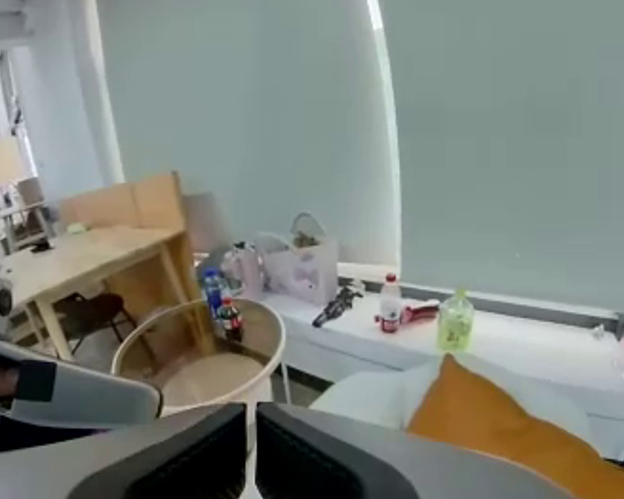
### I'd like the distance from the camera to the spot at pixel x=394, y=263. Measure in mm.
about 1089 mm

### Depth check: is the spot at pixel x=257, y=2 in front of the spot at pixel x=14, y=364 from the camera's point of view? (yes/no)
no

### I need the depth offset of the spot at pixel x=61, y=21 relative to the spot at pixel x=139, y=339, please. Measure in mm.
about 206 mm

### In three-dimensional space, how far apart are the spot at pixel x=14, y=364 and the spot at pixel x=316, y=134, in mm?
about 1042 mm

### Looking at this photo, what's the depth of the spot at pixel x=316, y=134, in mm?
about 1001 mm

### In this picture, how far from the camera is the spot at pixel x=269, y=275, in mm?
about 1161 mm

